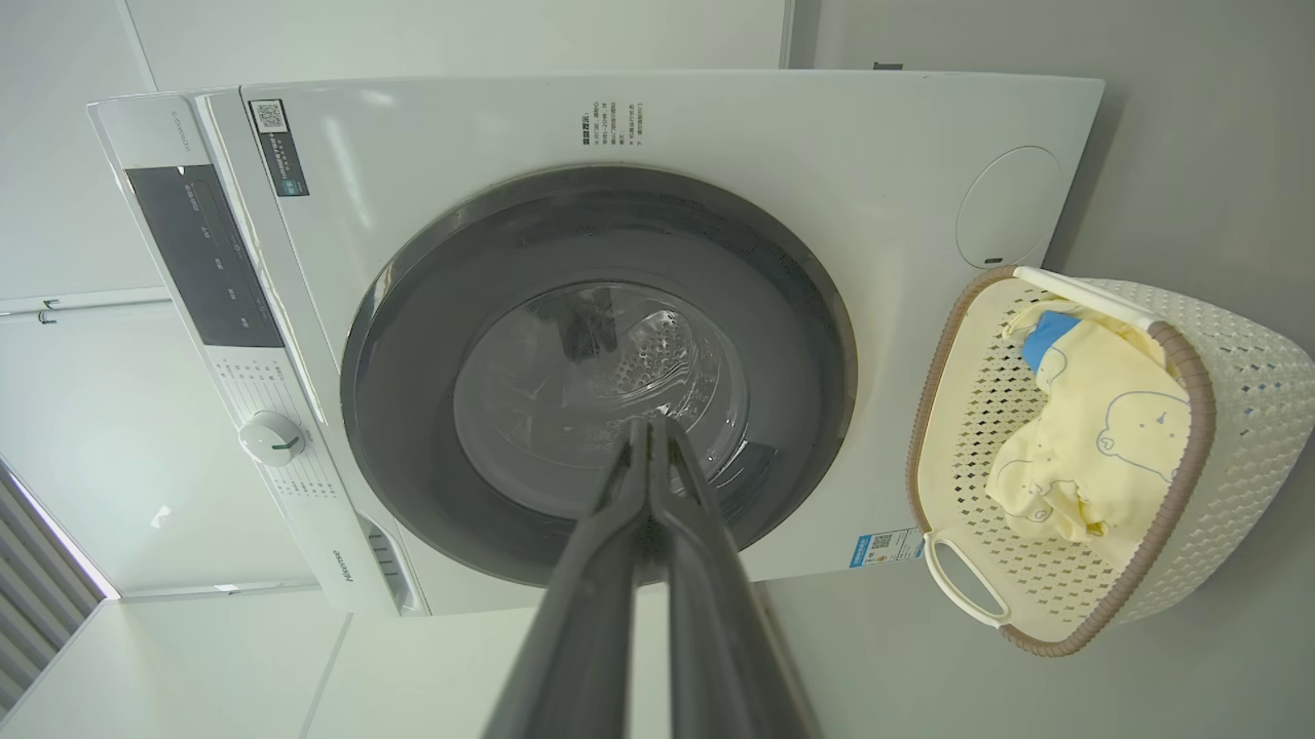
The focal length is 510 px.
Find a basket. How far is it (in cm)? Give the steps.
Location: (1065, 593)
Edges: (1015, 644), (1166, 290)
Apparent size = √((1166 - 1015)² + (644 - 290)²) = 385 px
Physical size ≈ 29.0 cm
Depth = focal length · physical size / apparent size = 510 · 29.0 / 385 = 38.4 cm
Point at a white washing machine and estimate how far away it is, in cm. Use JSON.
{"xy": [490, 265], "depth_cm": 39.0}
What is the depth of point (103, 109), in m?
0.309
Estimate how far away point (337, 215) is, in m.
0.370
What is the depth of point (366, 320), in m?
0.387
